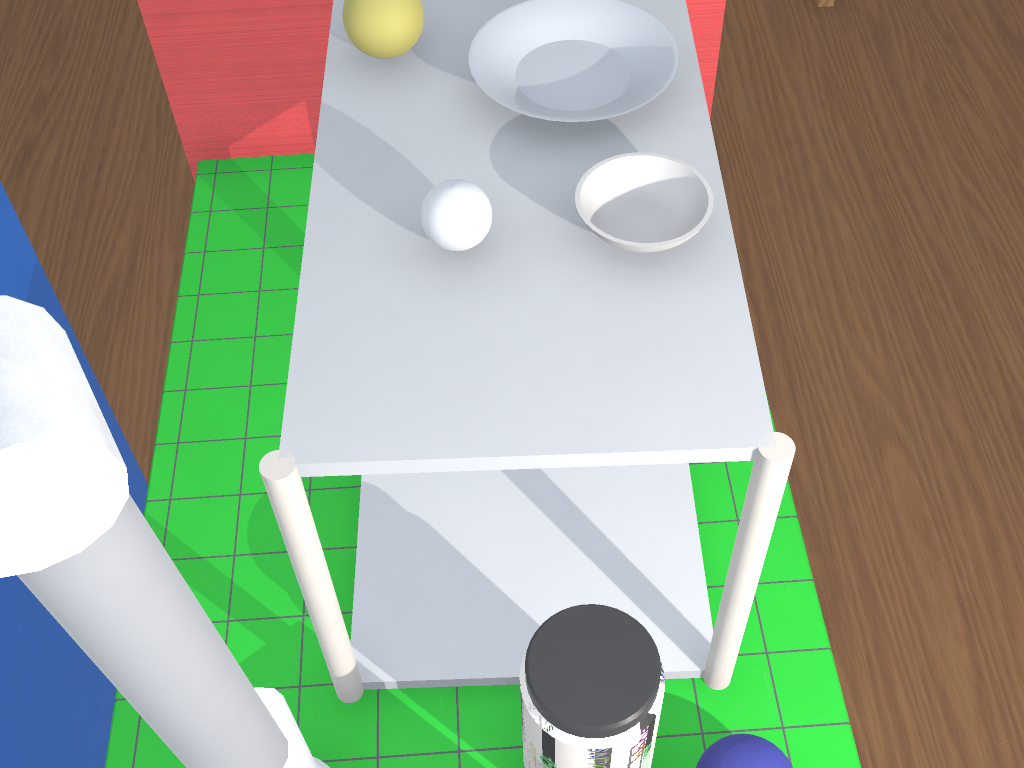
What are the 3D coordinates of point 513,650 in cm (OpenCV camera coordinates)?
(0.1, 19.2, 84.2)

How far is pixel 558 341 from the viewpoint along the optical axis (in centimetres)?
66.4

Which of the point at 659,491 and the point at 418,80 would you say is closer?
the point at 418,80

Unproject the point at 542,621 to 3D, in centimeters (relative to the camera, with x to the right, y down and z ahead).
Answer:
(2.2, 17.4, 85.5)

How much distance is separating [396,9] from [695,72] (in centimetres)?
21.0

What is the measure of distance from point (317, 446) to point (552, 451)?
0.12 meters

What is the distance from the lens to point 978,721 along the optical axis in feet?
5.44

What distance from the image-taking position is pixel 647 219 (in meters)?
0.72

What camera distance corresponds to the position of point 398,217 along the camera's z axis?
731 millimetres

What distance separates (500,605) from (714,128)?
1813 millimetres

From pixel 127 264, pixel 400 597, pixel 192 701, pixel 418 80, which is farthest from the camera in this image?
pixel 127 264

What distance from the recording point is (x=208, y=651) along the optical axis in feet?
1.78

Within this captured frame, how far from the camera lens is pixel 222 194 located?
3.839 feet

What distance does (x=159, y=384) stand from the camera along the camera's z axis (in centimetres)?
208.2

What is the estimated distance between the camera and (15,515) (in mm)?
386

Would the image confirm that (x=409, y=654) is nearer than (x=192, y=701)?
No

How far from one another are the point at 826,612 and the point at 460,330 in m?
1.27
